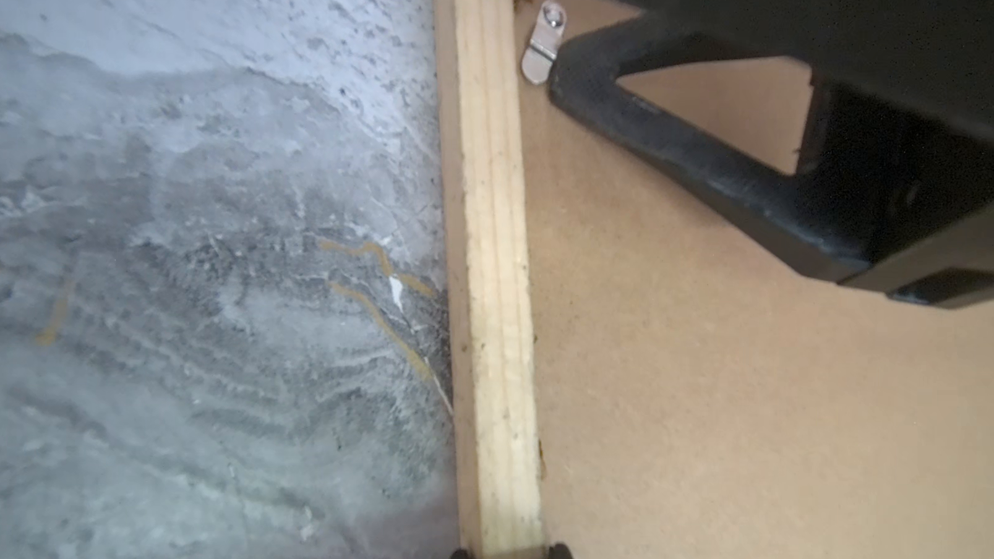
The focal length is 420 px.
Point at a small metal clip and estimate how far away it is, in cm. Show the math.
Position in the image: (545, 41)
Edges: (530, 82), (558, 3)
Size in the image = sqrt((558 - 530)^2 + (82 - 3)^2) = 84 px
True size ≈ 2.1 cm
Depth = focal length * true size / size in the image = 420 * 2.1 / 84 = 10.5 cm
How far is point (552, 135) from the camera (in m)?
0.11
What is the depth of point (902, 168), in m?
0.08
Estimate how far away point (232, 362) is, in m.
0.09
